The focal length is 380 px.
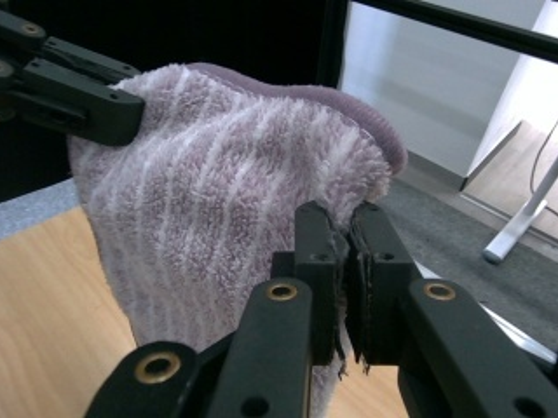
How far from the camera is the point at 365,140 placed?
0.357 feet

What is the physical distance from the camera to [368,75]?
167.6 centimetres

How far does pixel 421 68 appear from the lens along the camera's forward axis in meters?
1.488

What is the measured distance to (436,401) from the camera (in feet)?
0.201

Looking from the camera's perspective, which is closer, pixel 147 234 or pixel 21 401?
pixel 147 234

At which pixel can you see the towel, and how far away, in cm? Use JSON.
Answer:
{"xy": [222, 216], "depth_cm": 15.1}

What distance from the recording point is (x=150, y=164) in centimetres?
16.5

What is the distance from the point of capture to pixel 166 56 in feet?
3.814

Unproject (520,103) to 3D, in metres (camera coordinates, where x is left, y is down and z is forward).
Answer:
(-1.146, -0.501, 1.719)

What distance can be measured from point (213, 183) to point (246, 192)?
18 mm

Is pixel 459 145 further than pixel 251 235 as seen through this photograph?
Yes

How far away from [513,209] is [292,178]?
5.738 ft

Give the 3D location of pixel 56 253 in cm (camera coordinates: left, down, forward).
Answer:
(28.2, 5.7, 49.9)

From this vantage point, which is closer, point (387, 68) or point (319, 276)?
point (319, 276)

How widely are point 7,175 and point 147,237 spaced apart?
3.498 ft

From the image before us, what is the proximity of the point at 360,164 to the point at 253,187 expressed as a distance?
49mm

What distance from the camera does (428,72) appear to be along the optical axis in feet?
4.835

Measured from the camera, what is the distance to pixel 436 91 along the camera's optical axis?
1488 mm
